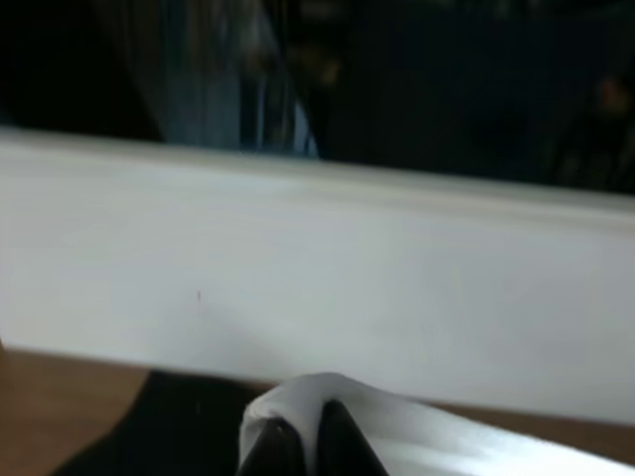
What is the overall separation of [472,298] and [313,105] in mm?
350

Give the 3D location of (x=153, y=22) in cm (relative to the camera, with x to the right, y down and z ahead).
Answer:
(-19.7, -25.8, 59.9)

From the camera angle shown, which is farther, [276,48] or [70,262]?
[70,262]

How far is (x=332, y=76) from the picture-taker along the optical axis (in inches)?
24.25

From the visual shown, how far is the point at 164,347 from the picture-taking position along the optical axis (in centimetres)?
82.0

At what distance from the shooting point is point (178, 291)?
0.757 m

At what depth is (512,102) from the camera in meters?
0.615

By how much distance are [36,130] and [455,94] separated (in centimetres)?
56.1

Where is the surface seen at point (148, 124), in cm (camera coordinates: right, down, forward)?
(-22.5, -15.2, 66.6)

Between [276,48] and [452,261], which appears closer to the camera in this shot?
[276,48]

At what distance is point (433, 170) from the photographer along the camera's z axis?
0.669 m

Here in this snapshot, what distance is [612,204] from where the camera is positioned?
651mm

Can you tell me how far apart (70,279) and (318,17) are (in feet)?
1.734

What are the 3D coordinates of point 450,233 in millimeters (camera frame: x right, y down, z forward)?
(177, -6, 670)

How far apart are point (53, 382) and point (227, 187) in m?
0.459

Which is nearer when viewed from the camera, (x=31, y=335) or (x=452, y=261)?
(x=452, y=261)

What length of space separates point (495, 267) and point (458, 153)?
167mm

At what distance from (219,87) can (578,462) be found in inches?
23.26

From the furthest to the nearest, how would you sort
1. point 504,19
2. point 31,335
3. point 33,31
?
point 31,335 → point 33,31 → point 504,19

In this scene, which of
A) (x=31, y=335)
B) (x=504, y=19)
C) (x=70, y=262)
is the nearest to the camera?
(x=504, y=19)

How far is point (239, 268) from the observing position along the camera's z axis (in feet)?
2.382

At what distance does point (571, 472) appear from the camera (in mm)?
135

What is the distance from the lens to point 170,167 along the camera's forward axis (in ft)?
2.136
